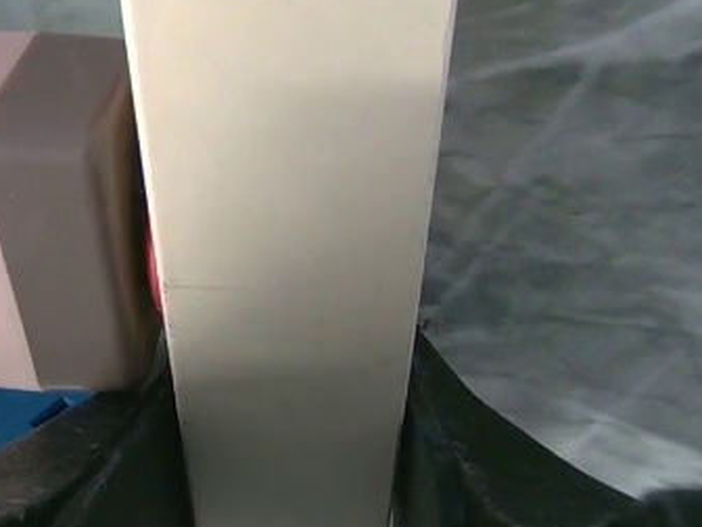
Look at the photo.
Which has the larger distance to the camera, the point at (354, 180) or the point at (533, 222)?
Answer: point at (533, 222)
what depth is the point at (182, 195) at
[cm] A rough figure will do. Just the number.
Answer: 8
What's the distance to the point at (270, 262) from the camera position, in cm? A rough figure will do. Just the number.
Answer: 9
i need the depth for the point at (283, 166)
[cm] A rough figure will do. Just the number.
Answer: 8
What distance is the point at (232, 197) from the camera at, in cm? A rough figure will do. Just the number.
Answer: 8
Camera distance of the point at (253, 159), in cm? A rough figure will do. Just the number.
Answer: 8
